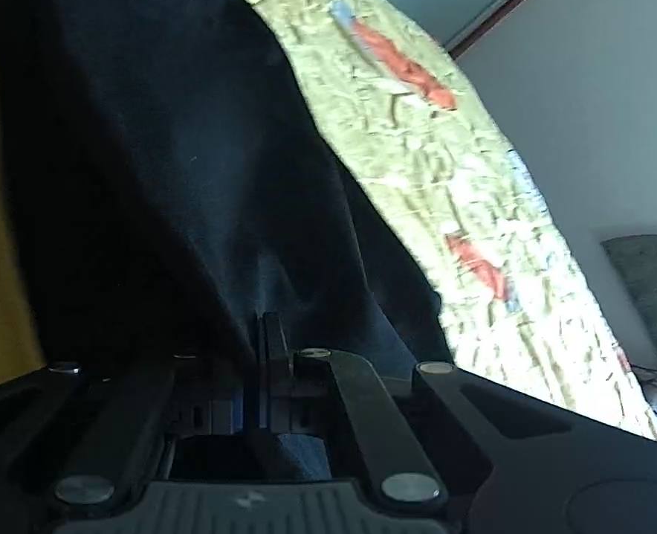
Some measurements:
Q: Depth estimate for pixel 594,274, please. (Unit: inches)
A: approx. 55.7 in
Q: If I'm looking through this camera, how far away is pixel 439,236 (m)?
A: approx. 0.391 m
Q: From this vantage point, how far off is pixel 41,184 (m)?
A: approx. 0.148 m
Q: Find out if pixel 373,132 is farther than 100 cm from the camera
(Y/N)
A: N
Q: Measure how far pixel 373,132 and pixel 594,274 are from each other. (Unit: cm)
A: approx. 124.4 cm
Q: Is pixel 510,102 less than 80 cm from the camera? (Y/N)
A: N
